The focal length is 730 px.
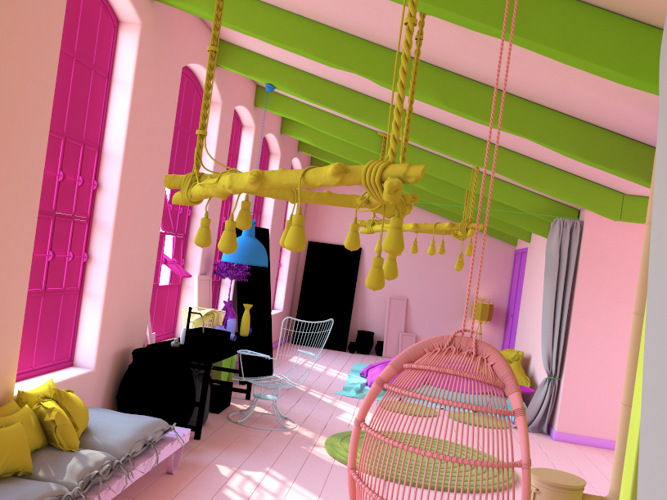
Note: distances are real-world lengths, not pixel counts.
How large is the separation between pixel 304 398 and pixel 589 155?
17.5 feet

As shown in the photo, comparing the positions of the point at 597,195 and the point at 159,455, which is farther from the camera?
the point at 597,195

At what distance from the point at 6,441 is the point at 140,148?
10.1ft

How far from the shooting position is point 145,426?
17.1 ft

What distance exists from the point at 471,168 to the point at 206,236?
20.2ft

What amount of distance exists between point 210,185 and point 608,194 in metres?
5.03

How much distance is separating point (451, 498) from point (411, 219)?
381 inches

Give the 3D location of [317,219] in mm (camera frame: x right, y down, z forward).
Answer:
(-356, -651, 15630)

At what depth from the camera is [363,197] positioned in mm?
3729

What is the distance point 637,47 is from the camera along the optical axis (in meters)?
3.60

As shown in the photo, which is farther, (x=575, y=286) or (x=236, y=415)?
(x=575, y=286)

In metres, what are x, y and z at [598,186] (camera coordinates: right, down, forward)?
(2.71, -0.65, 7.53)

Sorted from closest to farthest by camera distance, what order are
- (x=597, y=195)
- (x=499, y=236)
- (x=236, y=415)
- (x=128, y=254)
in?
(x=128, y=254), (x=597, y=195), (x=236, y=415), (x=499, y=236)

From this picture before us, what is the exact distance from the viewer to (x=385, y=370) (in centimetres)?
327

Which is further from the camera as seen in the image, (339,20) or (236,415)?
(236,415)

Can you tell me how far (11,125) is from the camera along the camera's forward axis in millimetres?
4274

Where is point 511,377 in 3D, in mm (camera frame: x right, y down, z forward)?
(743, 535, 3061)

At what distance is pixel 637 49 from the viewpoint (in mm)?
3599

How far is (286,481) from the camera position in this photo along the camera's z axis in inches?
235

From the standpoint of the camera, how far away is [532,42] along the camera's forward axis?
3666 mm

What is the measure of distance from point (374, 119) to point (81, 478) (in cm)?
494

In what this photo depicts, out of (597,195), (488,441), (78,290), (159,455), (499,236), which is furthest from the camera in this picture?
(499,236)

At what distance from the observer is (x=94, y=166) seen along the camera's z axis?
5896 mm
